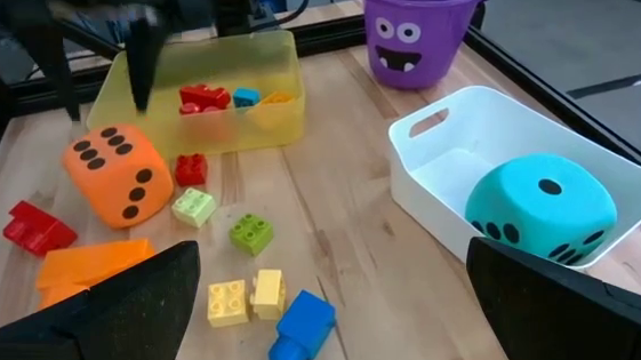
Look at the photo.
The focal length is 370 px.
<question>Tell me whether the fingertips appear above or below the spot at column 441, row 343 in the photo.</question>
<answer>above</answer>
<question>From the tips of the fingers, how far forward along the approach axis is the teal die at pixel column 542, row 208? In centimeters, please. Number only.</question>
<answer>15.8</answer>
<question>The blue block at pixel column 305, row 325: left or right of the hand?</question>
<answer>left</answer>
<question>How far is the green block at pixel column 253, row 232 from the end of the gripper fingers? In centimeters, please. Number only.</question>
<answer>25.8</answer>
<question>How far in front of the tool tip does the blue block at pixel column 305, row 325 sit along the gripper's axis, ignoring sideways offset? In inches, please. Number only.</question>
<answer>5.3</answer>
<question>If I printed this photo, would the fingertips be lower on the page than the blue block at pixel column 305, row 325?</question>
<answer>no</answer>
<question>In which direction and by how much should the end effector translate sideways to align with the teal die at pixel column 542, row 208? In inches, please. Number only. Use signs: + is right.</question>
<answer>+6.4</answer>
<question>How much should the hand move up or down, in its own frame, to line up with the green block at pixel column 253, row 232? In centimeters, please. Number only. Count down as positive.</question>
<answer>+10.3</answer>
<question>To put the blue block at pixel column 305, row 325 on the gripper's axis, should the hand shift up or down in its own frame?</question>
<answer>down</answer>
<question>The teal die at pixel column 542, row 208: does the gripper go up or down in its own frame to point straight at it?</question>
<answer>down</answer>
